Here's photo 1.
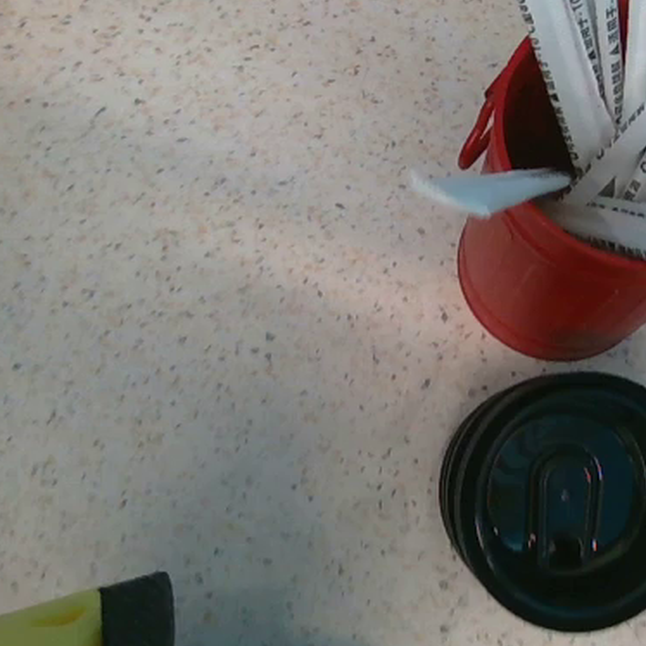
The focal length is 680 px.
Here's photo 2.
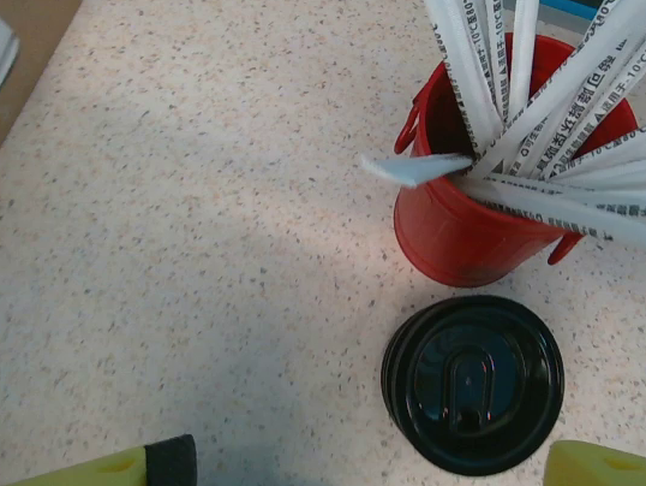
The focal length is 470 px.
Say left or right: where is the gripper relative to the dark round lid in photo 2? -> left
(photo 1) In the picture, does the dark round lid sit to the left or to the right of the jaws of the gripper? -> right
